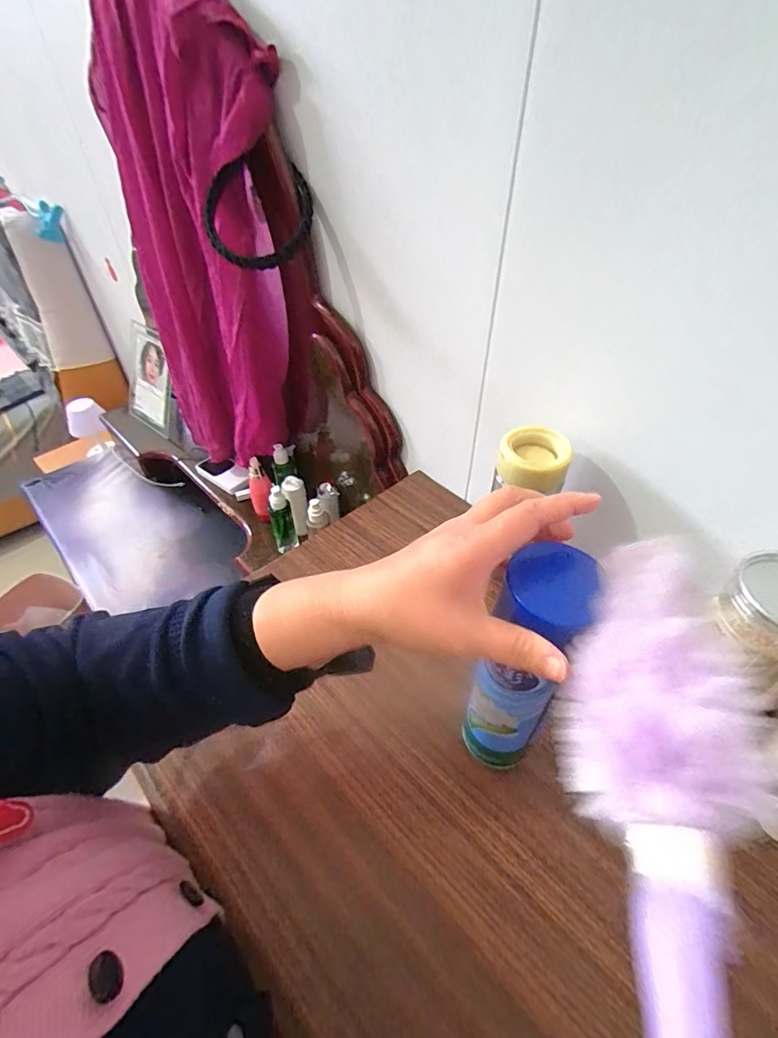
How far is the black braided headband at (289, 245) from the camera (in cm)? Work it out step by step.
Edges: (244, 158), (244, 270)
Physical size ≈ 14.3 cm
Size in pixels = 270 - 158 = 112 px
Focal length ≈ 460 px
Depth = focal length * physical size / size in pixels = 460 * 14.3 / 112 = 58.7 cm
